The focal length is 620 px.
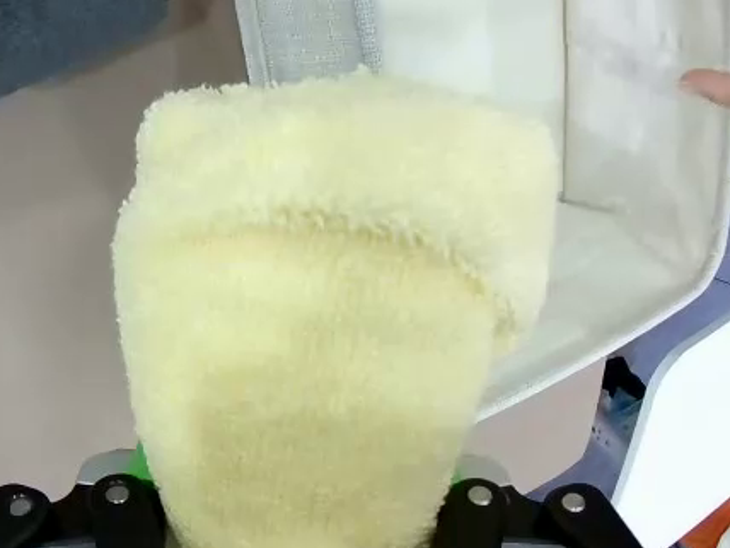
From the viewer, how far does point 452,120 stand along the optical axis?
0.298 feet

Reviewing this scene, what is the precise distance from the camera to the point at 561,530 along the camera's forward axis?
10.0 cm

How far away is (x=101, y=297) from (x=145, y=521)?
233mm

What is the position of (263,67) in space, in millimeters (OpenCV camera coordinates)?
(-45, -94, 269)

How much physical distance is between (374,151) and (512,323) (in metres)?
0.036

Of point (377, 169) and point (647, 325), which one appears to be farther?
point (647, 325)

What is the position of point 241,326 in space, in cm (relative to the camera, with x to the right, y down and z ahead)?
(-1.8, 0.8, 8.9)

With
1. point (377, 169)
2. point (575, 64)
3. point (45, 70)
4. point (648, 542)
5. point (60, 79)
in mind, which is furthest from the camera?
point (648, 542)

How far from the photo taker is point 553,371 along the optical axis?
296mm

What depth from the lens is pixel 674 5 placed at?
28.7 cm

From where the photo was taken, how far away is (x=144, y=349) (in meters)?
0.092

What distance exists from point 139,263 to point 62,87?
0.205 meters

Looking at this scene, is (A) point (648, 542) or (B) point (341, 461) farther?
(A) point (648, 542)

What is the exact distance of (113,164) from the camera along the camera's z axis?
27.4 centimetres

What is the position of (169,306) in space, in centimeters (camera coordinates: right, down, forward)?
(-2.9, 0.5, 8.9)

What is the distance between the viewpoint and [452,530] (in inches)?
3.83

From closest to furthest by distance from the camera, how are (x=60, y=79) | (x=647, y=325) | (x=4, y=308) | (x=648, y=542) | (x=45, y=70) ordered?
(x=45, y=70)
(x=60, y=79)
(x=4, y=308)
(x=647, y=325)
(x=648, y=542)

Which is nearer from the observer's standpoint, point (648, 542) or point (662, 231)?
point (662, 231)

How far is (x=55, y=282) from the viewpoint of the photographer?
283mm

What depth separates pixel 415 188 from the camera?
0.087 m

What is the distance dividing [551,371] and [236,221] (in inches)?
9.60

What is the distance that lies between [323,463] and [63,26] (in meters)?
0.173
